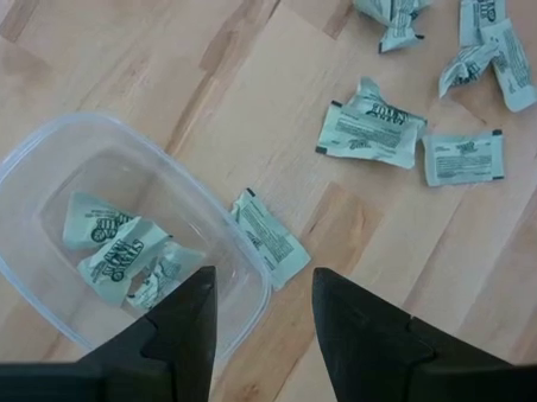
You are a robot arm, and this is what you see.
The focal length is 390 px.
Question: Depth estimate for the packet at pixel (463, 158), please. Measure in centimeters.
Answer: 25.8 cm.

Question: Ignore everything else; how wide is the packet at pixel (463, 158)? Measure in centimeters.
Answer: 3.2 cm.

